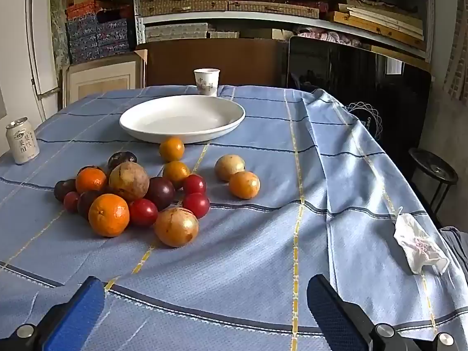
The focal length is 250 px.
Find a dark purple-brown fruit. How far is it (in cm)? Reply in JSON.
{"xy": [87, 198], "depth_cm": 28.4}
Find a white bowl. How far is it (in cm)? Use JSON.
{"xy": [192, 118], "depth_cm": 53.9}
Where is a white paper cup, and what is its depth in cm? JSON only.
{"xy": [206, 76], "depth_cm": 62.8}
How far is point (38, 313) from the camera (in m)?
0.170
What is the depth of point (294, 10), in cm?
105.2
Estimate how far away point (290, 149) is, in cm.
42.9
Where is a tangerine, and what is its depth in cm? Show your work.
Position in the image: (108, 213)
Endpoints: (108, 193), (108, 237)
Size in the image = 237 − 193 = 44 px
Physical size ≈ 4.7 cm
Depth = focal length × physical size / size in the image = 250 × 4.7 / 44 = 26.7 cm
